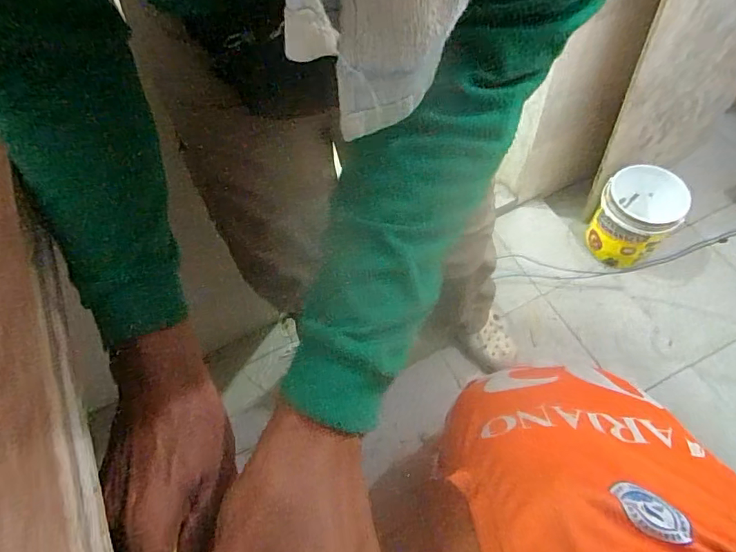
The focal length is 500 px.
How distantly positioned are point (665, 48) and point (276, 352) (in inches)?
41.66

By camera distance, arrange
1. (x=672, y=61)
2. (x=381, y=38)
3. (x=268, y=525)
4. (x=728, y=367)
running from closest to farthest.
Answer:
1. (x=381, y=38)
2. (x=268, y=525)
3. (x=672, y=61)
4. (x=728, y=367)

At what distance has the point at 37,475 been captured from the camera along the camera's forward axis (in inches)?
8.98

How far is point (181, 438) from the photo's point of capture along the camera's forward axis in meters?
0.303

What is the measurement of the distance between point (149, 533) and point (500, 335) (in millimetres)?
983

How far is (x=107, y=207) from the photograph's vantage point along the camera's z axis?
1.120ft

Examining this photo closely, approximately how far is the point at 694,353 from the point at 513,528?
38.71 inches

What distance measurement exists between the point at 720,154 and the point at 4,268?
1.797m

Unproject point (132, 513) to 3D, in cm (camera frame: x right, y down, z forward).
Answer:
(-13.2, 13.3, 28.1)

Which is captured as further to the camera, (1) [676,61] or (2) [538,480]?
(1) [676,61]

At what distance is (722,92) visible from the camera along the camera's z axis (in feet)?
4.229

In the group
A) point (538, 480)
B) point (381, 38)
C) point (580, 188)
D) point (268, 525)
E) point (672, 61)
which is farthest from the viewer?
point (580, 188)

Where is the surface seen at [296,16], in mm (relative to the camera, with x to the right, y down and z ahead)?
(-26, -94, 181)

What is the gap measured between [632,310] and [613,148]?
0.398 metres

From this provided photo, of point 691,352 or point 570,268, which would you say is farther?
point 570,268

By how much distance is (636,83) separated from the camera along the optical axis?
101.8 cm

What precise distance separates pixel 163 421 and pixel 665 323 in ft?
4.050

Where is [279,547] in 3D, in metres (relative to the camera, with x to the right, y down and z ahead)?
(-0.041, 0.126, 0.230)

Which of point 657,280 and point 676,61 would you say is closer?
point 676,61

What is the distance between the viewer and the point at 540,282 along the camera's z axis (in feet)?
4.211

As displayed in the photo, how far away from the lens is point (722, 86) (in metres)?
1.255

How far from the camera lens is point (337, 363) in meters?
0.255

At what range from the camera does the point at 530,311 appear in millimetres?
1245
